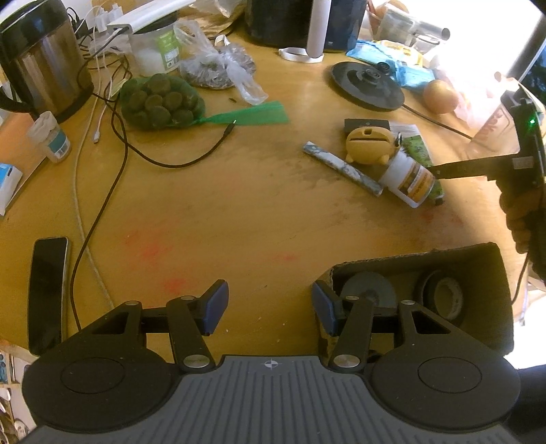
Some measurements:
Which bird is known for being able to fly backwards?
The hummingbird.
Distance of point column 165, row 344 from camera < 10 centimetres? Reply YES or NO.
NO.
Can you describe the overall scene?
A black two-fingered gripper reaches over a cluttered, scuffed wooden surface. Cables, a phone-like black object, a bumpy green item, containers and other odds and ends lie around the edges, while the middle is mostly clear. A dark open bin with round things inside sits at the lower right.
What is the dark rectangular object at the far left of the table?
It looks like a black smartphone lying on the table.
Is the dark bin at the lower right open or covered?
It is open at the top.
